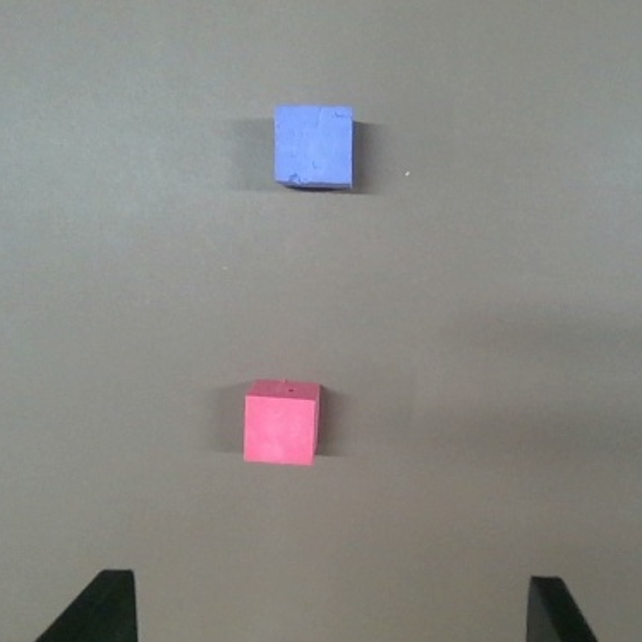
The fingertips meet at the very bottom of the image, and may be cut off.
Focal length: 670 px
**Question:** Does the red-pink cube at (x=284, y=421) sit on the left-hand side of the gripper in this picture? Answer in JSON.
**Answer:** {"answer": true}

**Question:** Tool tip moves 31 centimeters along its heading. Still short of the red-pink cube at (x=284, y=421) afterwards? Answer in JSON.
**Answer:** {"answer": true}

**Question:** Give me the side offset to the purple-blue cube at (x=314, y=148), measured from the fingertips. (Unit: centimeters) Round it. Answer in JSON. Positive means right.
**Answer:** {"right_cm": -4}

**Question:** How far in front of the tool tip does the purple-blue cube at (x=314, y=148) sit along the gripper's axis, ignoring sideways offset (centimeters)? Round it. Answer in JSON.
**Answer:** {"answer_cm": 38}

